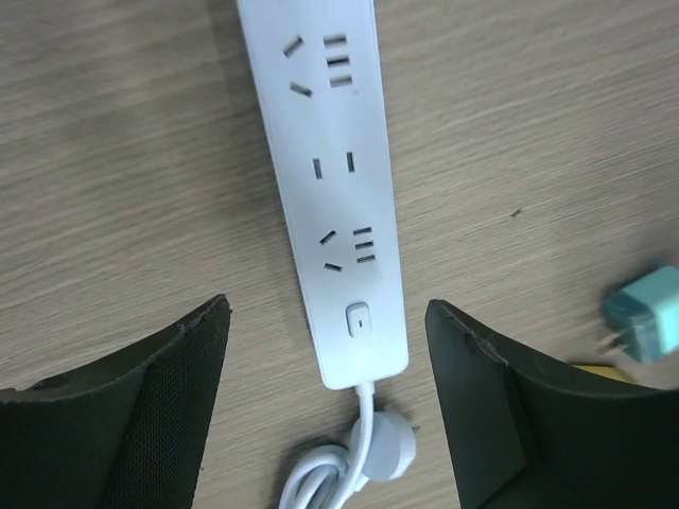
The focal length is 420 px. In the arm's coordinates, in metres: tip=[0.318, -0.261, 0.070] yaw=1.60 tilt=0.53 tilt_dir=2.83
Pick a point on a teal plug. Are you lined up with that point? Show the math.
Teal plug: pixel (642, 312)
Where the gripper would land: (319, 277)
Error right in the picture ≈ 0.181 m
Error up in the picture ≈ -0.040 m
Picture right, in the arm's axes = (cos(yaw), sin(yaw)) = (cos(1.60), sin(1.60)) = (-0.029, 1.000)
Picture up, in the arm's axes = (-sin(yaw), cos(yaw)) = (-1.000, -0.029)
Move = error right × picture right + error up × picture up = 0.181 × (-0.029, 1.000) + (-0.040) × (-1.000, -0.029) = (0.035, 0.182) m
Target = tip + move = (0.318, -0.261) + (0.035, 0.182) = (0.353, -0.079) m
Length of the move = √(0.035² + 0.182²) = 0.185 m
Lined up (within 0.02 m)? 0.185 ≥ 0.02, so no
